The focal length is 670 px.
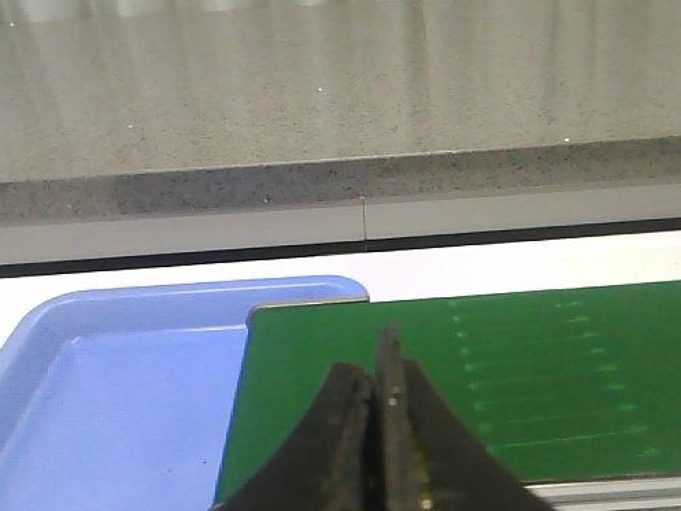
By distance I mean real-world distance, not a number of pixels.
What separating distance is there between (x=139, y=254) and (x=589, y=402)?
42.3 centimetres

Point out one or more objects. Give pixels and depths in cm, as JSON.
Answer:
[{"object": "blue tray", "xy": [84, 433], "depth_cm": 45.1}]

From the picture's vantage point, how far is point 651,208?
58.4cm

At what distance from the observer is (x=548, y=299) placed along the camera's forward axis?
0.421 meters

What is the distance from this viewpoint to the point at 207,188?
0.582 metres

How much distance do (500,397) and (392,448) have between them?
0.283 m

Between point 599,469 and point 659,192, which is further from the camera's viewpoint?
point 659,192

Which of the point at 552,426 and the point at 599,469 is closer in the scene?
the point at 599,469

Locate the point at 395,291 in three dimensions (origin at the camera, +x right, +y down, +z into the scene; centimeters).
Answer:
(4.6, 3.0, 56.2)

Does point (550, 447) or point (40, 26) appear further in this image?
point (40, 26)

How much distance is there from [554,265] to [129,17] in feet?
2.556

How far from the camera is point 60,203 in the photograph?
1.941 ft

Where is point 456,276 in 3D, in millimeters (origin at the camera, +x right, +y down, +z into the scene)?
(100, 18, 574)

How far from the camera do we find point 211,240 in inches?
24.15

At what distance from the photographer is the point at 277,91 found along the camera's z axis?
722 mm

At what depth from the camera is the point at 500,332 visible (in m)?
0.399

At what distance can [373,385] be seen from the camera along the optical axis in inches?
4.04

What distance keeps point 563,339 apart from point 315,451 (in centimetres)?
33.4
